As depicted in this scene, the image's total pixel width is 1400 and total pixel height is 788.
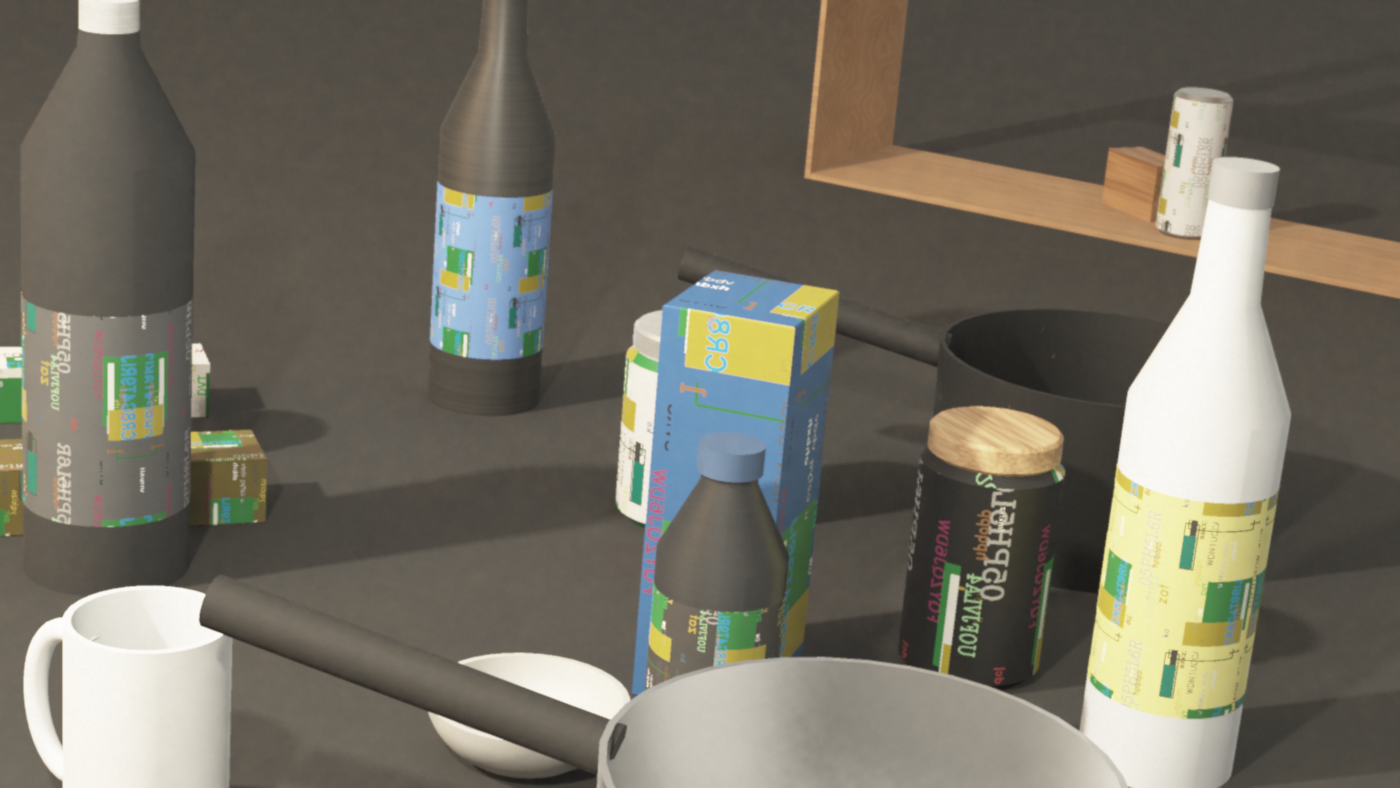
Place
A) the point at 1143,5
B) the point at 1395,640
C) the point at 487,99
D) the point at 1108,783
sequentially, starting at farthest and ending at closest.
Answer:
1. the point at 1143,5
2. the point at 487,99
3. the point at 1395,640
4. the point at 1108,783

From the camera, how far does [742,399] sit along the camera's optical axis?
3.748 ft

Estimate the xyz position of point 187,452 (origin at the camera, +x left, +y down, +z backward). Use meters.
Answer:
(0.275, 0.031, -1.285)

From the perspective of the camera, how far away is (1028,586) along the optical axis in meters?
1.23

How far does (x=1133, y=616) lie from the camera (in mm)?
1134

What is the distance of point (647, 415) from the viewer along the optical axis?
55.08 inches

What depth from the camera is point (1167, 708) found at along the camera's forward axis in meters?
1.14

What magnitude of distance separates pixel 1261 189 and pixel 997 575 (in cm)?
25.1

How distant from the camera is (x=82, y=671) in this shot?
0.96m

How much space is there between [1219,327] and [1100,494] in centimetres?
28.3

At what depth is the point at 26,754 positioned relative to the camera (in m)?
1.09

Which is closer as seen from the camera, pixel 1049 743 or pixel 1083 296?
pixel 1049 743

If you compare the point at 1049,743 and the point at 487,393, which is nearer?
the point at 1049,743

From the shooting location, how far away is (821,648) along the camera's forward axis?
128.0 centimetres

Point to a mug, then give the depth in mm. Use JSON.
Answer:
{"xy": [134, 692], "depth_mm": 953}

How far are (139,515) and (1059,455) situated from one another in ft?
1.58

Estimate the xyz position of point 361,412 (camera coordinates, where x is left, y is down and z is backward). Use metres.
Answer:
(0.224, 0.012, -1.584)

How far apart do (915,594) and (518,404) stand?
1.445 ft
